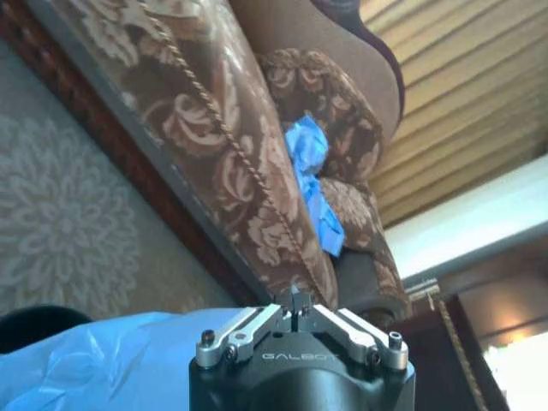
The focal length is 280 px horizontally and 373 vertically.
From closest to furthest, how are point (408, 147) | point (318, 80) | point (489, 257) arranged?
point (318, 80)
point (489, 257)
point (408, 147)

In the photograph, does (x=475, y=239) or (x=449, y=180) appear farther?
(x=449, y=180)

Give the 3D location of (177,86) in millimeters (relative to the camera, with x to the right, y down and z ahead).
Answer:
(-223, -202, 619)

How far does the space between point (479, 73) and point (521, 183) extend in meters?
0.76

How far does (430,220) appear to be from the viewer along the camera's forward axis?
252.5cm

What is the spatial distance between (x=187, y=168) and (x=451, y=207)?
2491 millimetres

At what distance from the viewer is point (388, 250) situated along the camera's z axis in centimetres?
147.4

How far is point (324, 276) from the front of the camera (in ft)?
3.69

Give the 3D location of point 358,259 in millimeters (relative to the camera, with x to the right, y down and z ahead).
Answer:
(390, 190, 1347)

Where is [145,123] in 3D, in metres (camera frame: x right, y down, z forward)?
(-0.306, -0.146, 0.644)

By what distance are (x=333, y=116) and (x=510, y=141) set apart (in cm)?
240.3

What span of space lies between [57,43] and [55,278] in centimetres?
40.3

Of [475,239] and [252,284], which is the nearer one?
[252,284]

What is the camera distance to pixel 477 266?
2157mm

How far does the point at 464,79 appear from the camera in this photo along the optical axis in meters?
2.35

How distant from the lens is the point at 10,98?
654 millimetres

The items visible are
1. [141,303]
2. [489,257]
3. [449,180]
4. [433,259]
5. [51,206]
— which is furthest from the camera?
[449,180]

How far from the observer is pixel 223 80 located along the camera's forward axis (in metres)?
0.67

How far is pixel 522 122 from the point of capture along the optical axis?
261.9cm

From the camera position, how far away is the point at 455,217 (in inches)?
94.17

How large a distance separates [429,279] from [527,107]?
1553mm

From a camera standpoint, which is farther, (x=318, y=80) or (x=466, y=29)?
(x=466, y=29)

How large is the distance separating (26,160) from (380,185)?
286.9 cm
